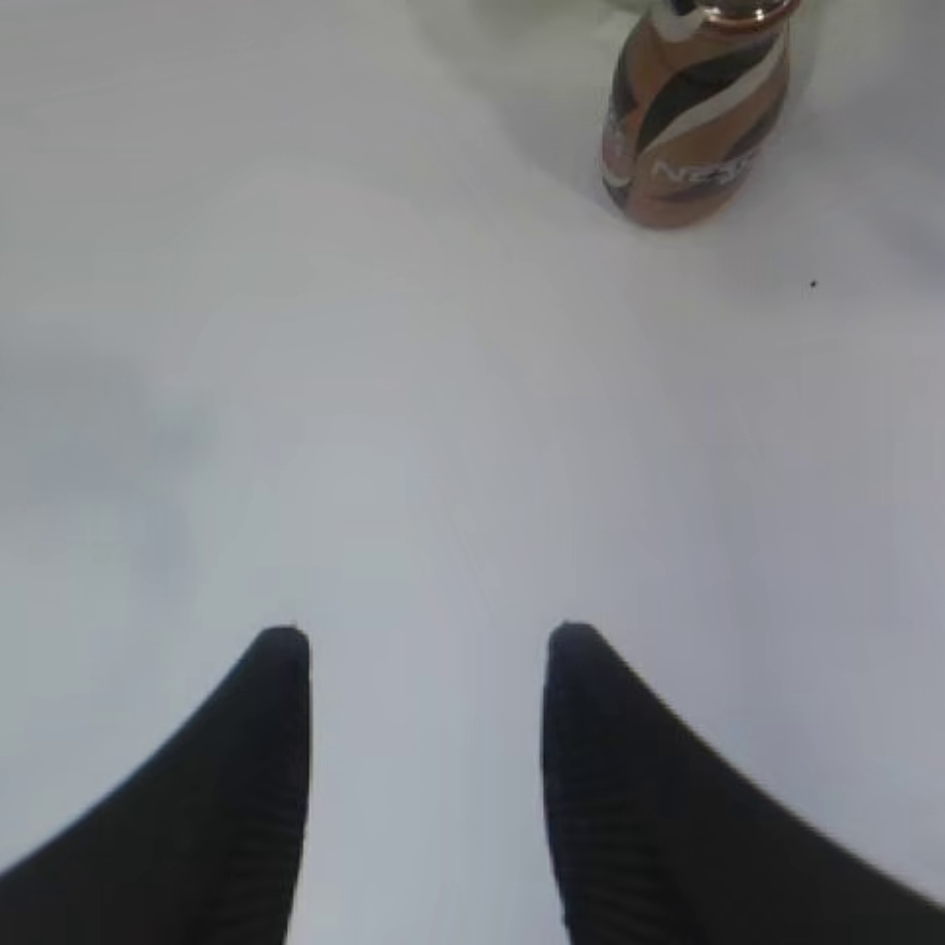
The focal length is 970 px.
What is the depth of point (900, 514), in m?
0.371
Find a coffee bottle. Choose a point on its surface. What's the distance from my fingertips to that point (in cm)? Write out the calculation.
Where the fingertips would meet: pixel (425, 696), depth: about 12.0 cm
Coffee bottle: pixel (701, 83), depth: about 29.1 cm
Forward = object depth - fingertip depth = 29.1 - 12.0 = 17.1 cm
Right of the fingertips: about 8.5 cm
Down from the fingertips: about -13.8 cm
Total distance = sqrt(forward^2 + right^2 + down^2) = sqrt(17.1^2 + 8.5^2 + (-13.8)^2) = 23.6 cm
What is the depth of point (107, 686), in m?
0.402
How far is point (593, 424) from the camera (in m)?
0.390
